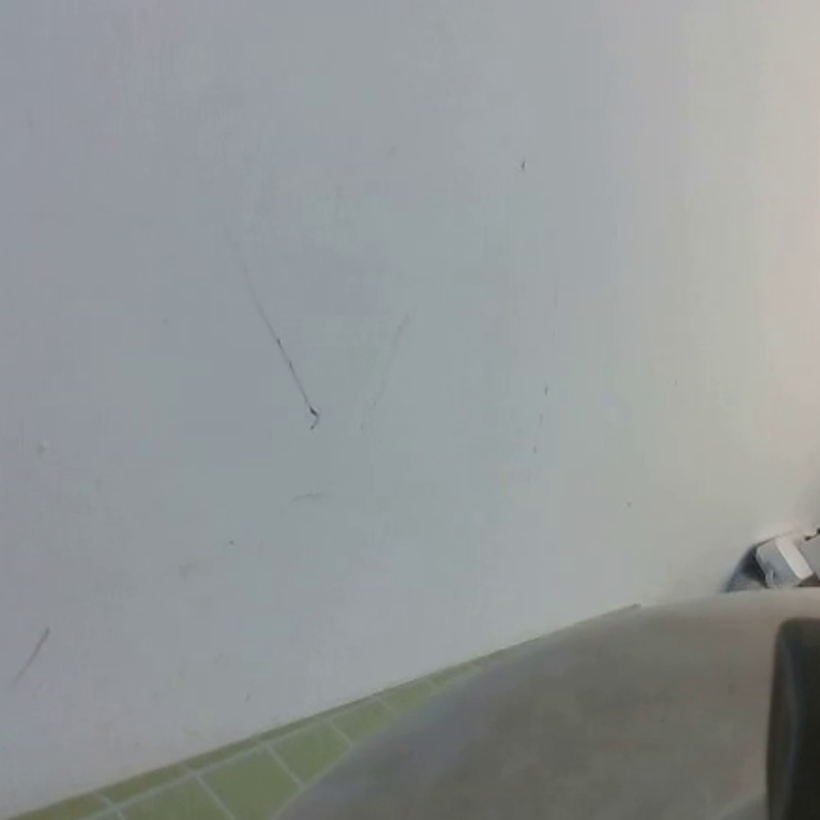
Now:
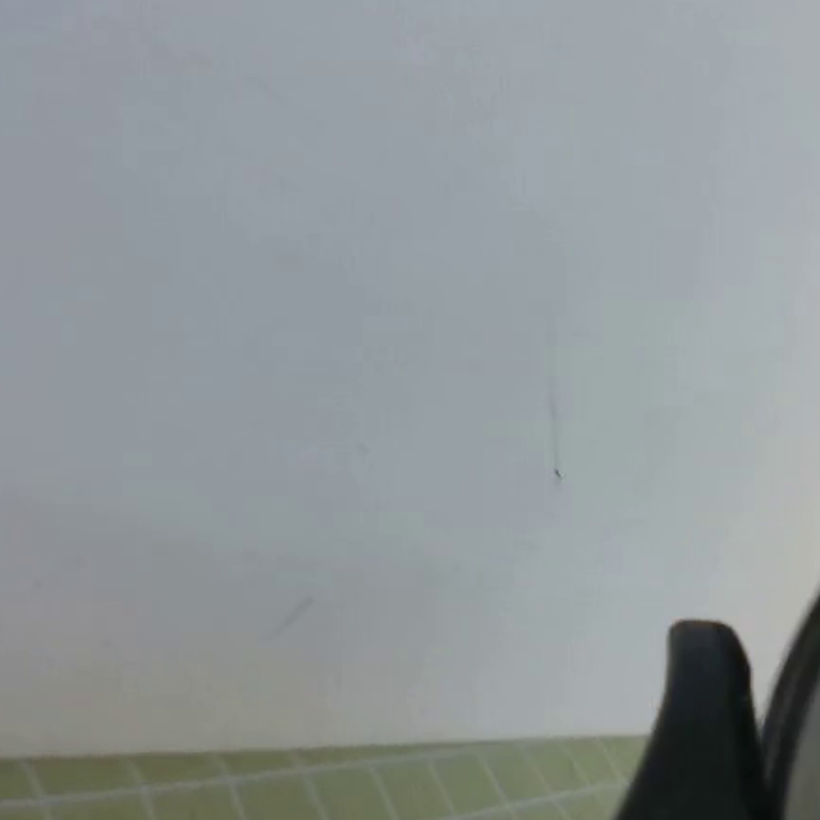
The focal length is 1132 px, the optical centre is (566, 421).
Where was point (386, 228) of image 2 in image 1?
out of view
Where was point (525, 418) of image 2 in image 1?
[225, 381]
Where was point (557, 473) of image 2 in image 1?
[292, 431]
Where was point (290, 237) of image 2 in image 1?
out of view
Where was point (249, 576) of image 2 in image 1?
out of view
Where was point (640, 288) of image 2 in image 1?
[311, 202]
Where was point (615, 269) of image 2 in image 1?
[270, 186]
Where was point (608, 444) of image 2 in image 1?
[343, 385]
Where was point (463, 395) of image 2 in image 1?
[131, 375]
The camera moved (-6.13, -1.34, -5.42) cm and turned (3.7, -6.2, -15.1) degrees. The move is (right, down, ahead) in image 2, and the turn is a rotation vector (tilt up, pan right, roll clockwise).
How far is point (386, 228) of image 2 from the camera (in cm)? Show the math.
In image 1: out of view, so can't triangulate
Estimated depth ≈ 39.9 cm
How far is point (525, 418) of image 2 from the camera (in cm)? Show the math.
In image 1: (225, 381)
Lens distortion: small
Without the rotation = (225, 381) rotated by (-3.7, 6.2, 15.1) degrees = (366, 384)
Disparity in x = 366 − 525 = -159 px
Pixels from centre = 366 − 566 = -200 px
Depth = (focal length × move right − pixels from centre × move ahead) ÷ disparity = (1132 × (-6.13) − (-200) × (-5.42)) ÷ (-159) = (-6939.16 − 1084) ÷ (-159) = -8023.16 ÷ (-159) = 50.5 cm
